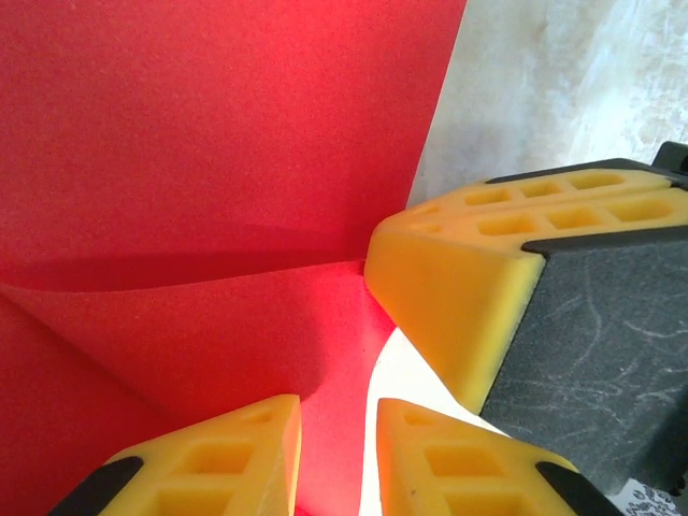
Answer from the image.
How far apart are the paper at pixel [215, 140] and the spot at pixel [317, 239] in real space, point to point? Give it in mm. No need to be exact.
Straight-line distance, the paper at pixel [215, 140] to the spot at pixel [317, 239]: 33 mm.

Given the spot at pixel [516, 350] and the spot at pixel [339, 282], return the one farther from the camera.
When the spot at pixel [516, 350] and the spot at pixel [339, 282] are compared by camera distance, the farther is the spot at pixel [339, 282].

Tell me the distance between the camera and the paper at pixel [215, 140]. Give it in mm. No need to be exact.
The estimated depth of the paper at pixel [215, 140] from the camera is 77 mm.

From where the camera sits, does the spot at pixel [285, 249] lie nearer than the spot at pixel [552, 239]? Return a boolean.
false

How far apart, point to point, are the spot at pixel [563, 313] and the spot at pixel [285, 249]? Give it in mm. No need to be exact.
Measured in 3D, the distance from the spot at pixel [563, 313] to the spot at pixel [285, 249] is 57 mm.

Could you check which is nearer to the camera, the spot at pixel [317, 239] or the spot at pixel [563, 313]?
Of the two, the spot at pixel [317, 239] and the spot at pixel [563, 313], the one nearest the camera is the spot at pixel [563, 313].

